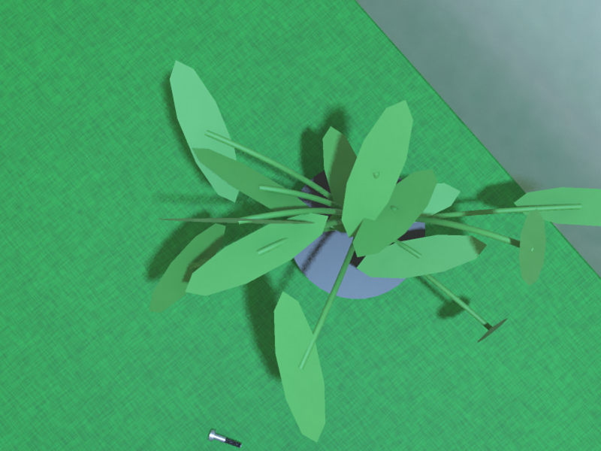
Between the bolt near (222, 439) and the spot at pixel (288, 321), which is at greater depth? the bolt near (222, 439)
Distance of the spot at pixel (400, 243) from the lens? ~86.4 cm
Say the depth of the spot at pixel (430, 310). ~106.8 cm
How far is the spot at pixel (270, 16) away from the bolt near (222, 439)? ~40.9 cm
